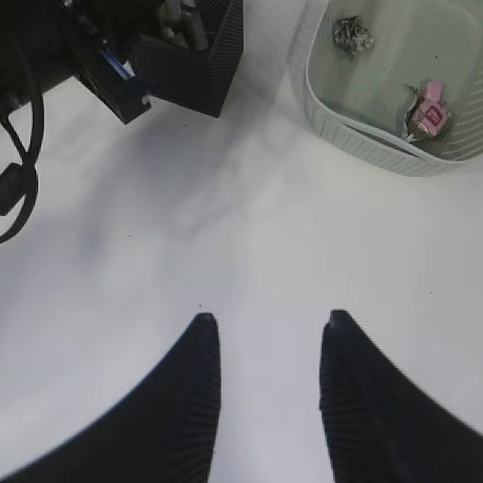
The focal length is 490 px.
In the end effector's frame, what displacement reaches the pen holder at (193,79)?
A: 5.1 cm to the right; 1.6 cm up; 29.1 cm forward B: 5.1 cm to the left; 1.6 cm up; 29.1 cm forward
B
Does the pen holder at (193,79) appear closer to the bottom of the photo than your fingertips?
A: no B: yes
A
